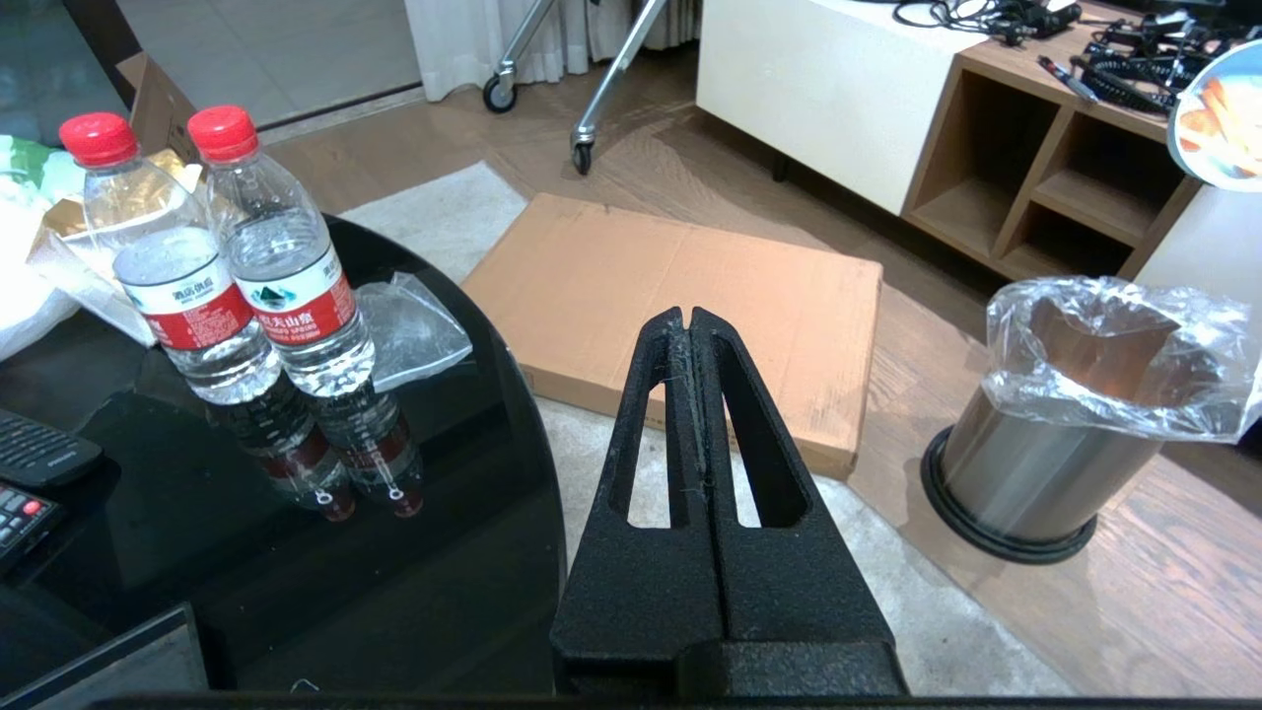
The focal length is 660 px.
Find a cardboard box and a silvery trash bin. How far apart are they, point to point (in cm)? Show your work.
Cardboard box: pixel (589, 267), depth ≈ 120.8 cm
Silvery trash bin: pixel (1124, 361), depth ≈ 78.8 cm
Gap across the image ≈ 69.7 cm
Depth gap = 120.8 - 78.8 = 42.0 cm
Straight-line distance = √(gap across the image² + depth gap²) = √(69.7² + 42.0²) = 81.4 cm
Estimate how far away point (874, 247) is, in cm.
140.5
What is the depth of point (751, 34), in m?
1.388
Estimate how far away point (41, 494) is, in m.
0.435
